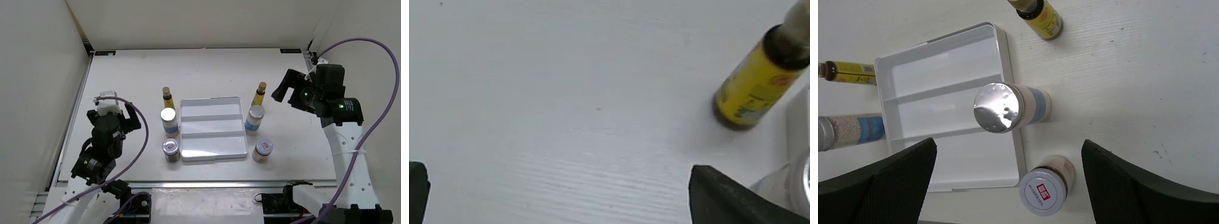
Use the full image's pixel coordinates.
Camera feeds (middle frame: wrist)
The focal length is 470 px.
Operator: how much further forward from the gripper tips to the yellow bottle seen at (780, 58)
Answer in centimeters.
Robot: 14.9 centimeters
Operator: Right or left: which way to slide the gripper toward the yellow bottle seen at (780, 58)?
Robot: right
